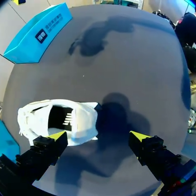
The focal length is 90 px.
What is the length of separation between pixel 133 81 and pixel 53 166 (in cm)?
38.3

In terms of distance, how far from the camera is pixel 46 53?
29.6cm

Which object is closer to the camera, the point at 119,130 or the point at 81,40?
the point at 119,130

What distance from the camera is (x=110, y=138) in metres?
0.202

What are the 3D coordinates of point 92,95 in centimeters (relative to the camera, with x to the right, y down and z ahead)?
(-1.4, -0.7, 23.1)

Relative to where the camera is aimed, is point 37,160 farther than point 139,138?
No

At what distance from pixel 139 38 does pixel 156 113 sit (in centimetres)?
28.6

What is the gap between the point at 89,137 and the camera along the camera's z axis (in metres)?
0.119

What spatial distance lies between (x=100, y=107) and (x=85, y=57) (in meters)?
0.168

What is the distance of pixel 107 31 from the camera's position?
277 mm

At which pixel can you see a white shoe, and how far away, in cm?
[56, 119], 18.7 cm

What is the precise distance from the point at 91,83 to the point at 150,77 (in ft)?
0.575

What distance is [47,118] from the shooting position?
13.4cm

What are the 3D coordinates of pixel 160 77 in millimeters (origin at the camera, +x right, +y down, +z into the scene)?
(195, -66, 214)

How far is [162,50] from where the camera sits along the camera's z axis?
0.231 meters

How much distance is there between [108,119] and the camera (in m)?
0.213

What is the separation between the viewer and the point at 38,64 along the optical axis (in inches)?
11.44

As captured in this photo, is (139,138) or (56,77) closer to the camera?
(139,138)
